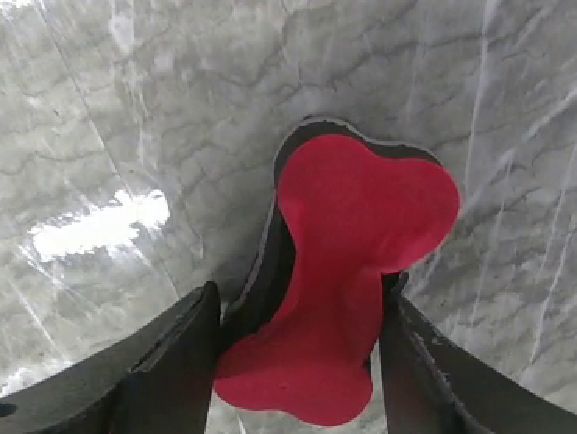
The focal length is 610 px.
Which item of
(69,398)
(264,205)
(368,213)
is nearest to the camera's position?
(69,398)

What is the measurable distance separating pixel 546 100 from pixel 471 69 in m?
0.019

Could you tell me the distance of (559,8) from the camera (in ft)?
0.411

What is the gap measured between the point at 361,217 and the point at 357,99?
2.9cm

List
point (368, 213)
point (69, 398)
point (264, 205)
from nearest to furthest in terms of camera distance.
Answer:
point (69, 398) → point (368, 213) → point (264, 205)

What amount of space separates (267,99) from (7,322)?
0.294ft

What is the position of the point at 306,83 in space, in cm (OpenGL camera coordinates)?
(0.4, 2.9, -13.3)

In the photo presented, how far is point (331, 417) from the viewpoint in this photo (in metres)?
0.147

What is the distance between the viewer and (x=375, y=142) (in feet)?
0.432

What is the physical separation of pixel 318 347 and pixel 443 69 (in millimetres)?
67

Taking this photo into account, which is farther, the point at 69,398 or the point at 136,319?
the point at 136,319

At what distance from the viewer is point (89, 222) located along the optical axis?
0.147m

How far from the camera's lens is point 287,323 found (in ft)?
0.441

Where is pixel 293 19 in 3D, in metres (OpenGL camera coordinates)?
(0.001, 0.041, -0.127)

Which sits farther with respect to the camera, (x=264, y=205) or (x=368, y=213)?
(x=264, y=205)

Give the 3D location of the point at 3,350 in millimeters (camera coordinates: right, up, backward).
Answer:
(-75, -35, -164)

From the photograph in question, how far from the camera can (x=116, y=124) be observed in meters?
0.137

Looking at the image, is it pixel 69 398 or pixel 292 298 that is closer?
pixel 69 398

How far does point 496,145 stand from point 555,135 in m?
0.014

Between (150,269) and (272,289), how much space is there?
0.034 meters

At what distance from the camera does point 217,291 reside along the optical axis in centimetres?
15.1

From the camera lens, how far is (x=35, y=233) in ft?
0.488

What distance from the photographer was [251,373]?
0.141 metres
